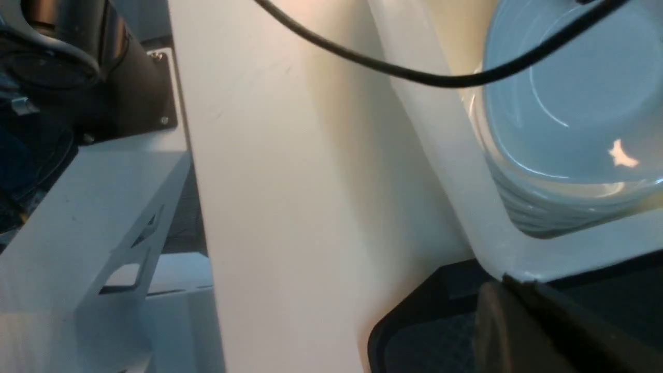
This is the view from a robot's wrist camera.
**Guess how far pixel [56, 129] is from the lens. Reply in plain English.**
About 44.3 cm from the camera.

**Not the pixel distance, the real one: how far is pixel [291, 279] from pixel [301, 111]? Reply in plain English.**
Best guess: 15.7 cm.

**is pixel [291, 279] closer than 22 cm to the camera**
No

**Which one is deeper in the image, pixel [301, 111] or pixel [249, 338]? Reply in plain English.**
Pixel [301, 111] is the more distant one.

